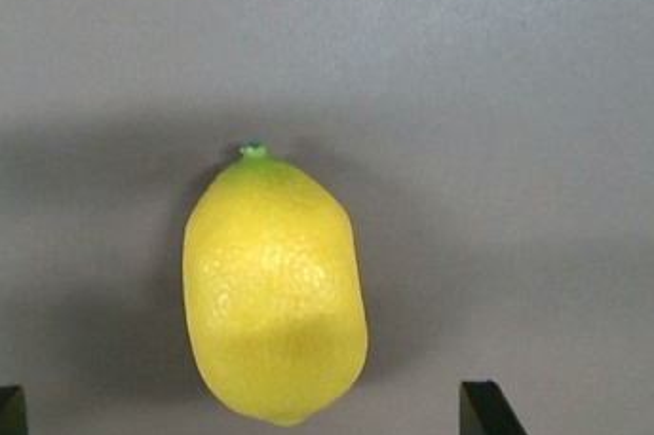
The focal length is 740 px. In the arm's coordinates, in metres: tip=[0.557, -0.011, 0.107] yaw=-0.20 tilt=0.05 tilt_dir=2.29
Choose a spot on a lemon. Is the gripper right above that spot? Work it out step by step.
Lemon: pixel (274, 304)
Where the gripper would land: (260, 317)
Error right in the picture ≈ 0.004 m
Error up in the picture ≈ 0.004 m
Picture right, in the arm's axes = (cos(yaw), sin(yaw)) = (cos(-0.20), sin(-0.20)) = (0.980, -0.199)
Picture up, in the arm's axes = (-sin(yaw), cos(yaw)) = (0.199, 0.980)
Move = error right × picture right + error up × picture up = 0.004 × (0.980, -0.199) + 0.004 × (0.199, 0.980) = (0.005, 0.003) m
Goal = tip + move = (0.557, -0.011) + (0.005, 0.003) = (0.562, -0.008) m
Length of the move = √(0.005² + 0.003²) = 0.006 m
Lined up (within 0.02 m)? 0.006 < 0.02, so yes
